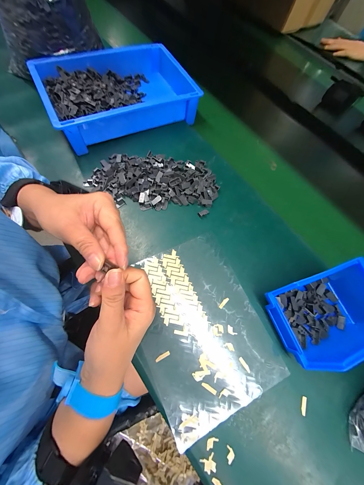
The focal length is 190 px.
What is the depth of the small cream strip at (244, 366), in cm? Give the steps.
Endpoints: (239, 357), (250, 372)
True span ~ 2.8 cm
Apparent span = sqrt((250 - 239)**2 + (372 - 357)**2) = 19 px
Depth = focal length * true span / apparent span = 190 * 2.8 / 19 = 28.0 cm
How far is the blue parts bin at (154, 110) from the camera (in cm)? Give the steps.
Endpoints: (45, 110), (186, 72)
True span ~ 33.2 cm
Apparent span = sqrt((186 - 45)**2 + (110 - 72)**2) = 146 px
Depth = focal length * true span / apparent span = 190 * 33.2 / 146 = 43.2 cm
